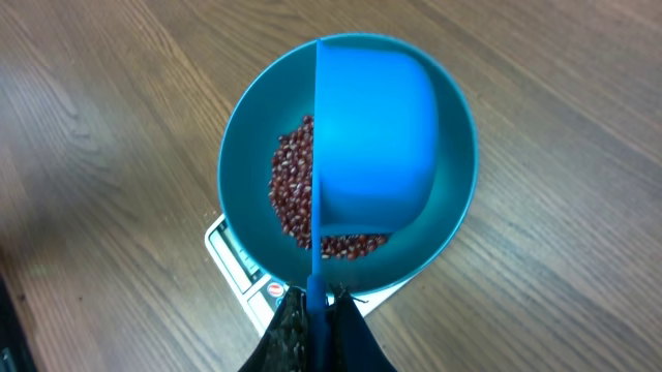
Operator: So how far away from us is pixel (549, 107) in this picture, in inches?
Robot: Depth: 10.7 inches.
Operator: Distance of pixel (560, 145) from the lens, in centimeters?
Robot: Around 26.4 centimeters.
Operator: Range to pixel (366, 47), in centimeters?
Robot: Pixel (366, 47) sits about 22.4 centimeters away.
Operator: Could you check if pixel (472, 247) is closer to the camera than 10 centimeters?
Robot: no
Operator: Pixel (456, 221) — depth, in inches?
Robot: Approximately 7.1 inches.
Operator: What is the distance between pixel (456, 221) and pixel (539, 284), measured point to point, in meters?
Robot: About 0.128 meters apart.
